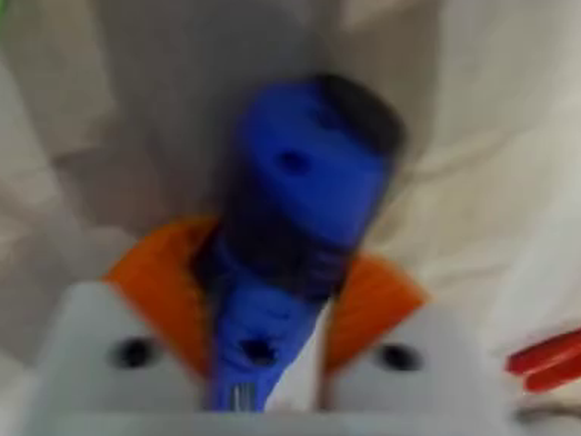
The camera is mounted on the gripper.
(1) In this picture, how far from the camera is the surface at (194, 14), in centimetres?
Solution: 13.0 cm
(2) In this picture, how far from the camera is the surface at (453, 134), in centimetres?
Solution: 18.5 cm
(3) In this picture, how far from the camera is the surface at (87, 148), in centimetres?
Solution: 15.6 cm
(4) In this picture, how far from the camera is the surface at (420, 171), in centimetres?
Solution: 19.7 cm
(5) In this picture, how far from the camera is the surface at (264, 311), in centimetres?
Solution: 16.9 cm
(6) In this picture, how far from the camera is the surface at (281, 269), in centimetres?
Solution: 16.3 cm
